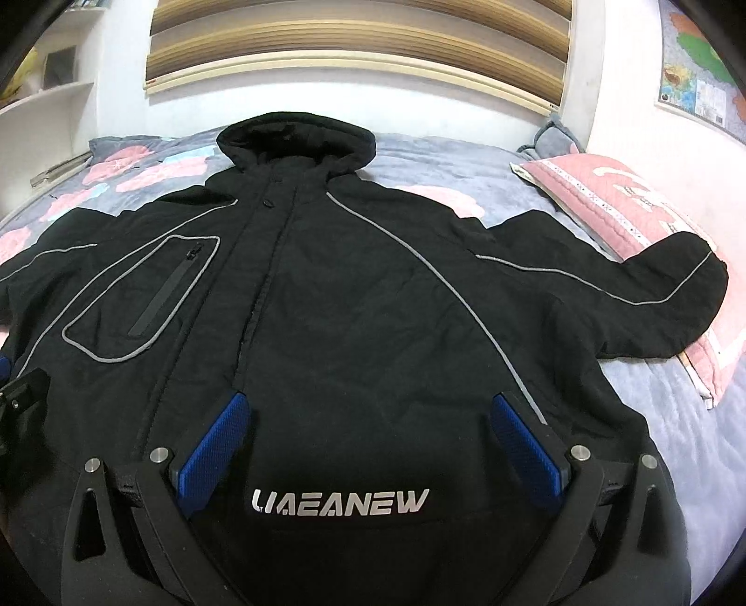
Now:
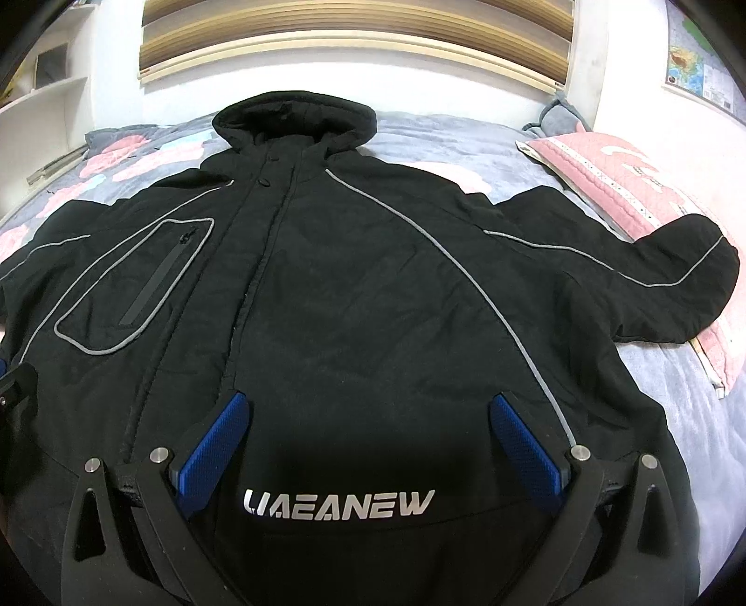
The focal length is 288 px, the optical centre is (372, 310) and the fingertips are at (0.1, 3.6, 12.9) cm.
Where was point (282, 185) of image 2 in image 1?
[285, 206]
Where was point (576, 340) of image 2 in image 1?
[561, 358]
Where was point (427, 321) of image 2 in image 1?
[422, 339]
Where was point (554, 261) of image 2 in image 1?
[542, 283]
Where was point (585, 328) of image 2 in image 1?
[570, 347]
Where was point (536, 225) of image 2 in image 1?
[526, 249]
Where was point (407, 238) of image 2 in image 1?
[403, 261]
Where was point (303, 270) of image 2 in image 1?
[307, 290]
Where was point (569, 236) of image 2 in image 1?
[558, 258]
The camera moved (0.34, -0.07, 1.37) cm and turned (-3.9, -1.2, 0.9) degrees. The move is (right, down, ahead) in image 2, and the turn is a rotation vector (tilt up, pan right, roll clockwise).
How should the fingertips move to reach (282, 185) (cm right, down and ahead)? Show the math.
Same point in image 1: (285, 206)
Lens distortion: too large to triangulate
Depth by eye ≈ 28.1 cm
Right of the camera ≈ -9.8 cm
Down from the camera ≈ -13.6 cm
Offset = (right, down, depth) - fingertips = (-9.8, -13.6, 28.1) - (0.1, 3.6, 12.9) = (-9.9, -17.2, 15.2) cm
Between the fingers? no
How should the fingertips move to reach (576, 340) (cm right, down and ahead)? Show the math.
Same point in image 1: (561, 358)
Lens distortion: too large to triangulate
Depth by eye ≈ 14.1 cm
Right of the camera ≈ 12.3 cm
Down from the camera ≈ 1.8 cm
Offset = (right, down, depth) - fingertips = (12.3, 1.8, 14.1) - (0.1, 3.6, 12.9) = (12.2, -1.8, 1.2) cm
Between the fingers? no
